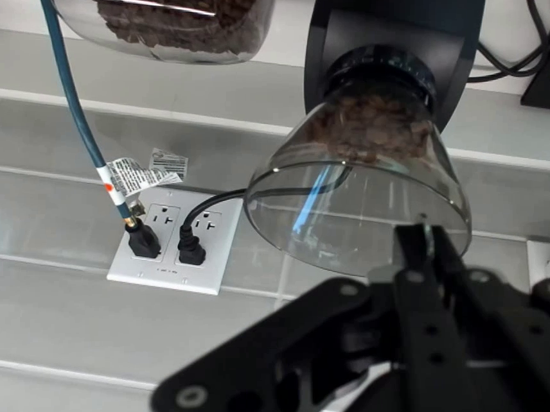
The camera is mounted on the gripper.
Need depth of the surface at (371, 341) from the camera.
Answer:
120 millimetres
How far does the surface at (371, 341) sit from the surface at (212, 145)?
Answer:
483 millimetres
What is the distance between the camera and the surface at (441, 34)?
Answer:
286 millimetres
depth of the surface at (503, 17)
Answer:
488 millimetres
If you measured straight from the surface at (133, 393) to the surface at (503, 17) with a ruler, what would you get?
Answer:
531 millimetres
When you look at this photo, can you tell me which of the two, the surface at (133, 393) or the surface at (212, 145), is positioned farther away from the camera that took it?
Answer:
the surface at (212, 145)
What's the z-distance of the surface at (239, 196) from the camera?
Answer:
445 millimetres
